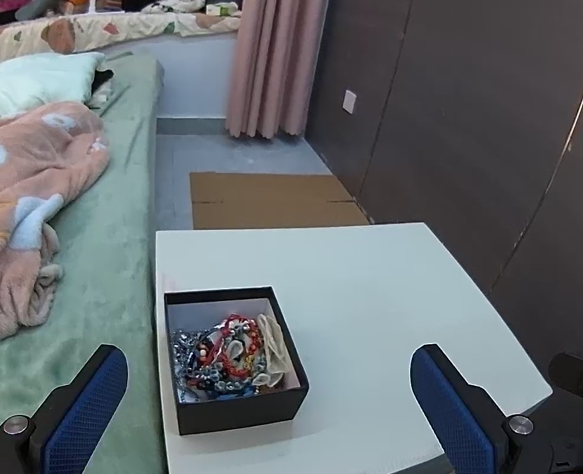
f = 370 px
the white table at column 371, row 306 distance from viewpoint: 43.5 cm.
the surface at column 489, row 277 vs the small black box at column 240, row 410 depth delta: 60.0 cm.
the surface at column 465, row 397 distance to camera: 8.2 cm.
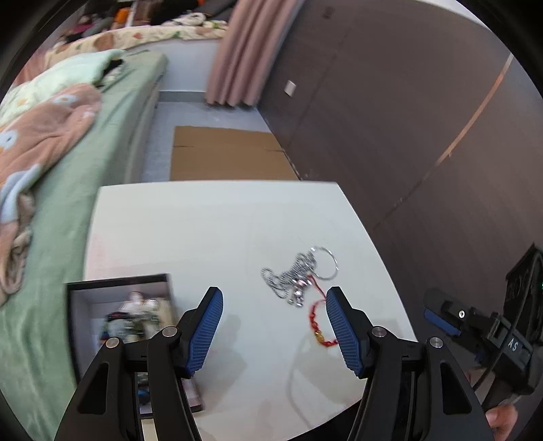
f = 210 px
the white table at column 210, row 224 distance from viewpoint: 26.5 cm.
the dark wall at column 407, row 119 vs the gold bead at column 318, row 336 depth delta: 29.2 cm.
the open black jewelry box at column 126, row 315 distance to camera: 13.8 cm.
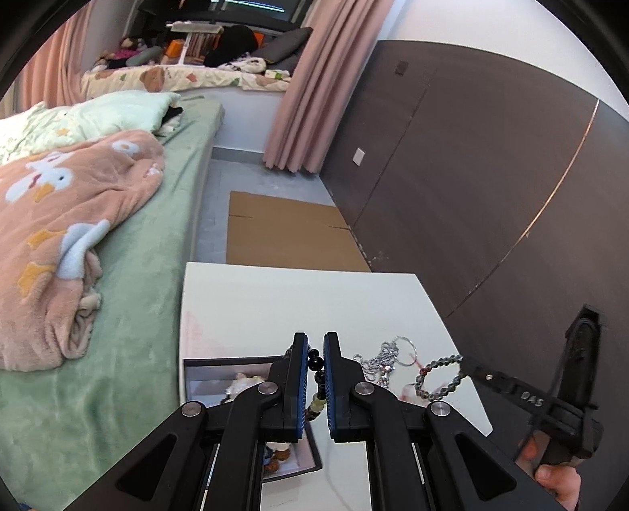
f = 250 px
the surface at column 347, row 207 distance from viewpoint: 146.3 cm.
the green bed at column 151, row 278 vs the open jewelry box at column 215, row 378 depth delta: 8.1 cm.
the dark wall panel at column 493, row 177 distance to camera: 62.6 cm.
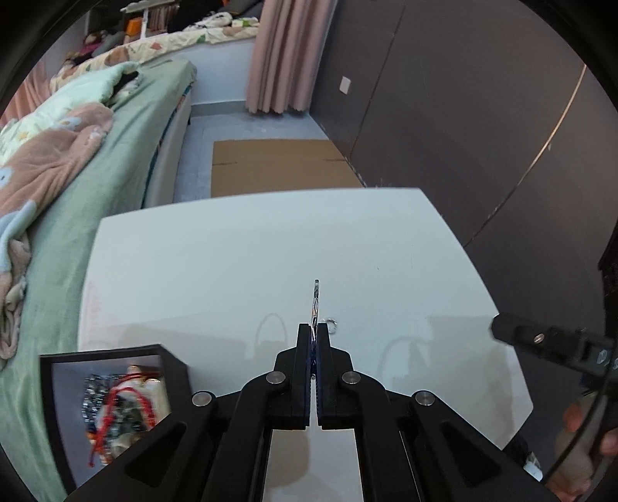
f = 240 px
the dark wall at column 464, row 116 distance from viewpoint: 47.8 cm.
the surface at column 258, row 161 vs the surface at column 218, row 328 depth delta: 85.1 cm.
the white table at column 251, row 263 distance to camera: 20.5 cm.
